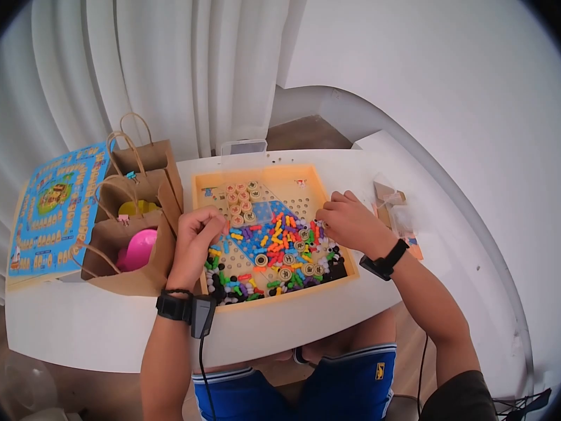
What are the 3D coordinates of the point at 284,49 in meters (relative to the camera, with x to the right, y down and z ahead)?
(0.026, -0.758, 0.804)

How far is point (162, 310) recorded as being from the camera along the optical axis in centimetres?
26.0

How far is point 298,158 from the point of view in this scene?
1.909 feet

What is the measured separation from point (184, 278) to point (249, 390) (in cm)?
29.9

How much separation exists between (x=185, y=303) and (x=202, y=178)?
11.48 inches

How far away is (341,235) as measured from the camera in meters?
0.38

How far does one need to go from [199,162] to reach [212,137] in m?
0.52

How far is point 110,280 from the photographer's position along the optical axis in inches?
7.95

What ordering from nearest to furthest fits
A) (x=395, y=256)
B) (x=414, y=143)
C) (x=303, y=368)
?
(x=395, y=256)
(x=303, y=368)
(x=414, y=143)

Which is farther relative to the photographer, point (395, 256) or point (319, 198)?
point (319, 198)

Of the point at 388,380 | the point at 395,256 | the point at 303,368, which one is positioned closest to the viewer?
the point at 395,256

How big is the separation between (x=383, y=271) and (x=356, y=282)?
0.08 m

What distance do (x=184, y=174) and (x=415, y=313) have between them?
0.57 metres

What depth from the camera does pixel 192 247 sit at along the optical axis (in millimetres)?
277

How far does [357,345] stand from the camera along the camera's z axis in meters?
0.46

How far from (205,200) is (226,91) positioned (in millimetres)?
586

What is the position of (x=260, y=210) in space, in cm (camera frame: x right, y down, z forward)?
(-4.3, 0.1, 47.4)

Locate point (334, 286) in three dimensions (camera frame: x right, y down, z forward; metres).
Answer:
(0.105, 0.145, 0.387)

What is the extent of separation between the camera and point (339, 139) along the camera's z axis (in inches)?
68.84

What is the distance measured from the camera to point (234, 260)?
401 millimetres

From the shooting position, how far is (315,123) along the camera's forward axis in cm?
183.1

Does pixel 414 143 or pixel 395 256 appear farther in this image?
pixel 414 143
